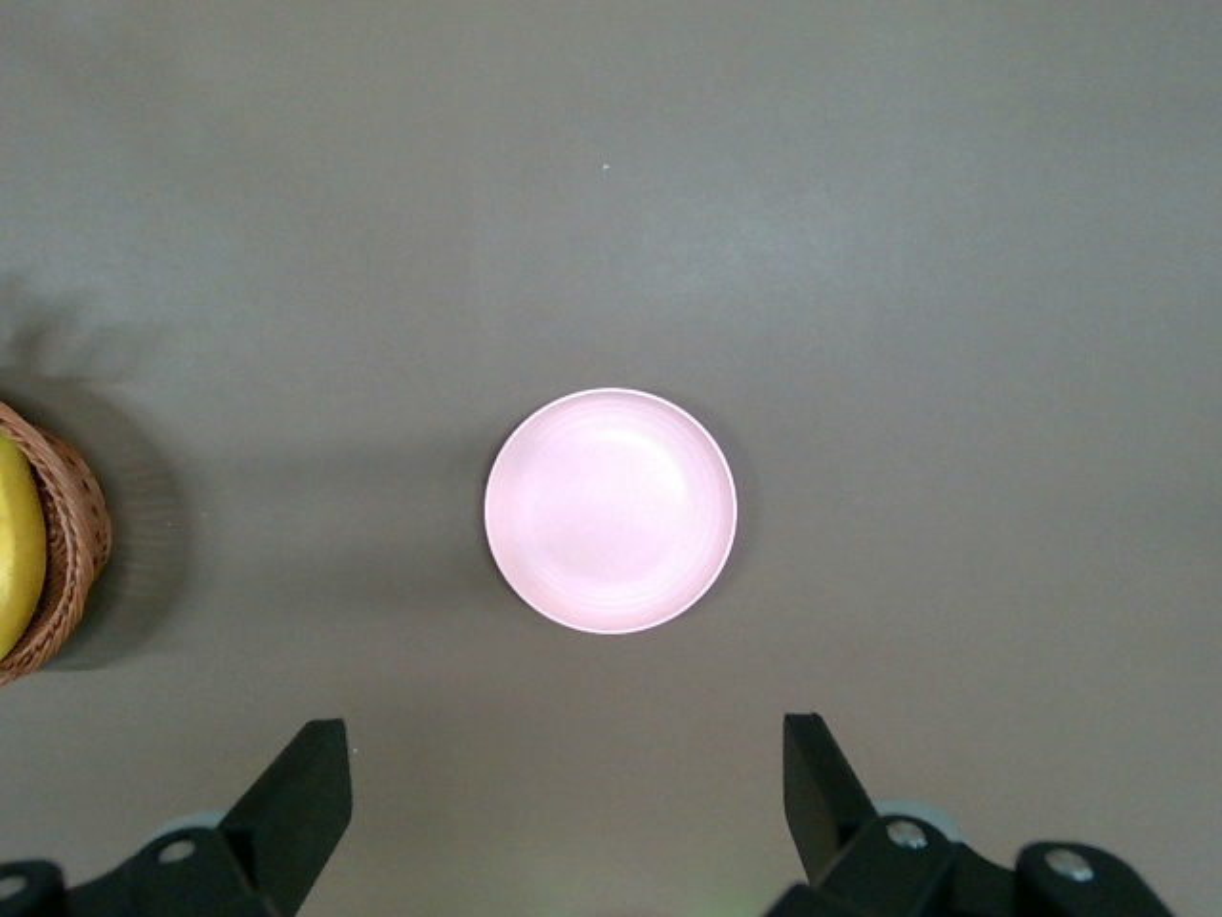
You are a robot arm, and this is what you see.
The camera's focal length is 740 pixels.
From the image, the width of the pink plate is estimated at 7.8in.
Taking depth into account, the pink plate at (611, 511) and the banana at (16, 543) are 17.7in apart.
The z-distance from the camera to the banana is 21.7in.
